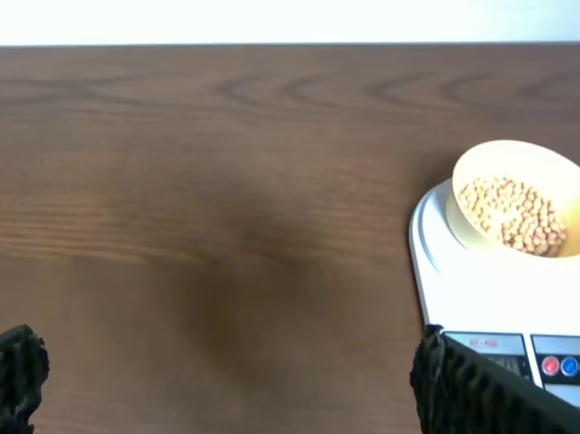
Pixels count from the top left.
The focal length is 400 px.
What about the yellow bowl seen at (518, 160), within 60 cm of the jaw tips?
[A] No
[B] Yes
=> [B]
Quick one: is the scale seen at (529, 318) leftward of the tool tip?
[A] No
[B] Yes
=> [A]
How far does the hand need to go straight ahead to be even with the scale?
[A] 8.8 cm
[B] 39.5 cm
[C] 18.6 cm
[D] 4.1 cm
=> [C]
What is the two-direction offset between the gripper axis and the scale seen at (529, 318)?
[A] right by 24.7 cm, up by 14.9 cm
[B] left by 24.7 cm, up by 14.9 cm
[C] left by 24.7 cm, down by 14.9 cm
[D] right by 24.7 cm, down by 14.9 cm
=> [D]
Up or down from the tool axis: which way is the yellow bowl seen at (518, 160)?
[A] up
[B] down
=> [B]
